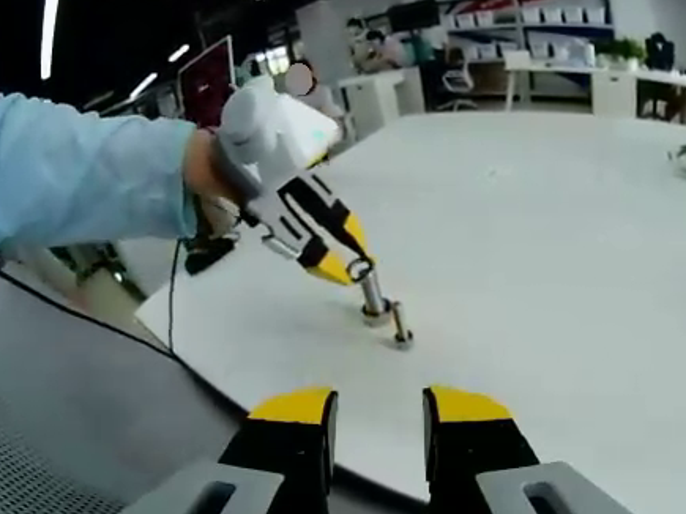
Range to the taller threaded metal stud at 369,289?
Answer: The depth is 35.7 centimetres.
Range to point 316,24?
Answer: The depth is 470.2 centimetres.
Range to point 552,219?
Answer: The depth is 43.6 centimetres.
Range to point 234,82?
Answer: The depth is 70.1 centimetres.
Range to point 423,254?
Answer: The depth is 46.1 centimetres.
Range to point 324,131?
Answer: The depth is 23.3 centimetres.
